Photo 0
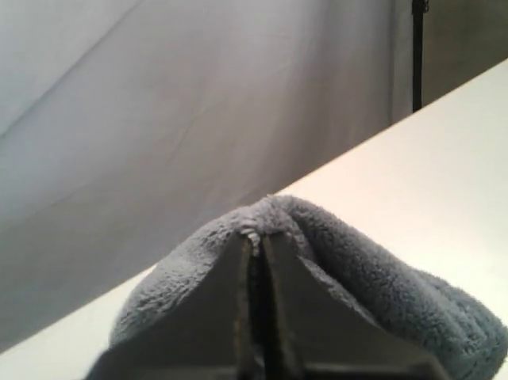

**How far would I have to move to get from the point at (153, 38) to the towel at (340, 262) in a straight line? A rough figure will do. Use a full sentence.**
The 3D distance between the point at (153, 38) and the towel at (340, 262) comes to 70 cm.

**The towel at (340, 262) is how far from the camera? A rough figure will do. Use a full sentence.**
From the lens, the towel at (340, 262) is about 12 cm away.

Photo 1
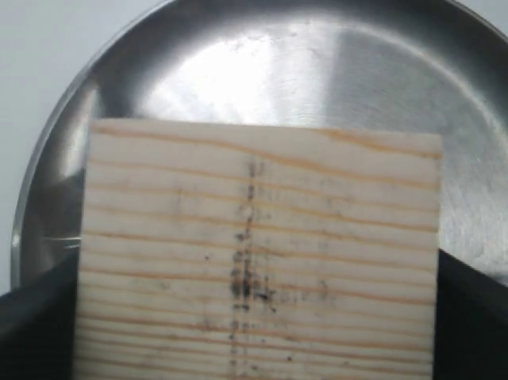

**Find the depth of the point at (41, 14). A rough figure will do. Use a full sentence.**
By my estimate, the point at (41, 14) is 21 cm from the camera.

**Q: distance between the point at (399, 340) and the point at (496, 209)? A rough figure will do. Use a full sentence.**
Going straight from the point at (399, 340) to the point at (496, 209) covers 14 cm.

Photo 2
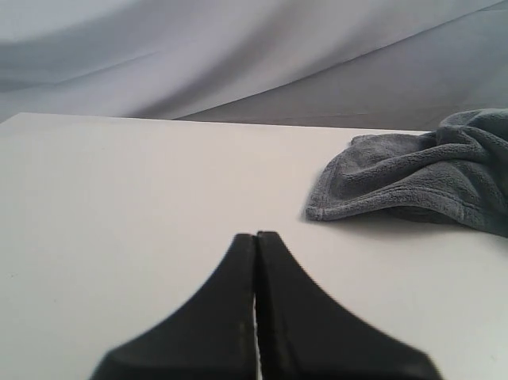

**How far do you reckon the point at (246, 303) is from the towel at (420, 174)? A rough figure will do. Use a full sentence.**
The distance separating the point at (246, 303) and the towel at (420, 174) is roughly 41 cm.

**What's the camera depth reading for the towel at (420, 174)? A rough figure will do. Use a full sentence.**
The camera is separated from the towel at (420, 174) by 44 cm.

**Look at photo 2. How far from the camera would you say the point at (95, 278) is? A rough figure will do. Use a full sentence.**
The point at (95, 278) lies at roughly 38 cm from the camera.

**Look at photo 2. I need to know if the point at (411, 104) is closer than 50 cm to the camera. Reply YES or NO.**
NO

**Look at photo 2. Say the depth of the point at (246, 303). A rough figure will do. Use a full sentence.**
The camera's distance to the point at (246, 303) comes out to 8 cm.

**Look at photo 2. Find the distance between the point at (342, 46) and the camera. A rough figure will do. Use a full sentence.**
Looking through the camera, the point at (342, 46) is about 105 cm away.

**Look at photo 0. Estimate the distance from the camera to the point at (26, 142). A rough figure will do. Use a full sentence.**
The point at (26, 142) sits 67 cm from the camera.

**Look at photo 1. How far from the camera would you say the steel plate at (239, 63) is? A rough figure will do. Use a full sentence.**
The steel plate at (239, 63) sits 20 cm from the camera.

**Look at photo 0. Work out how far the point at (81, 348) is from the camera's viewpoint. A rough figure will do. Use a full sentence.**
The depth of the point at (81, 348) is 30 cm.

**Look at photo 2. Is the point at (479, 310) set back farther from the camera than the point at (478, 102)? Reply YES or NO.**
NO

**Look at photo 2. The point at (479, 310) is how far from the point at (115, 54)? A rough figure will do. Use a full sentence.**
The Euclidean distance from the point at (115, 54) to the point at (479, 310) measures 107 cm.

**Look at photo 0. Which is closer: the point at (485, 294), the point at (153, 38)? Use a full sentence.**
Comparing the point at (485, 294) and the point at (153, 38), the smaller distance from the camera belongs to the point at (485, 294).

